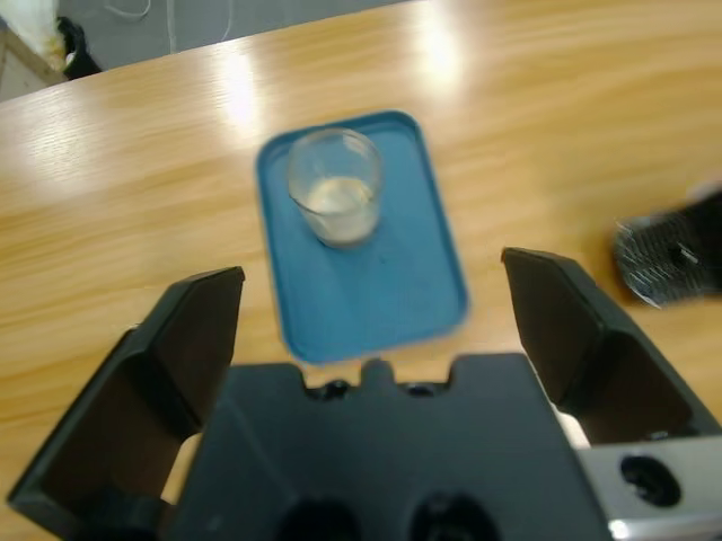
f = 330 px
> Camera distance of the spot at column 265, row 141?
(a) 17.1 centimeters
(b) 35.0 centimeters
b
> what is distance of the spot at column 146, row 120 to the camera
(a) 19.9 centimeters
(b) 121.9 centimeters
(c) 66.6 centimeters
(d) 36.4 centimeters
d
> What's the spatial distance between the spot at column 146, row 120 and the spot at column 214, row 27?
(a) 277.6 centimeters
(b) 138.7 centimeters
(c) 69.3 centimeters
b
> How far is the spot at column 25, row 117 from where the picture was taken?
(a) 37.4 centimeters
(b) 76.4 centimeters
a
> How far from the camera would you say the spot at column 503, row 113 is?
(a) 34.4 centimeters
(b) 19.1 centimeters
a
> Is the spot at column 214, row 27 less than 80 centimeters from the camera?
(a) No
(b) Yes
a
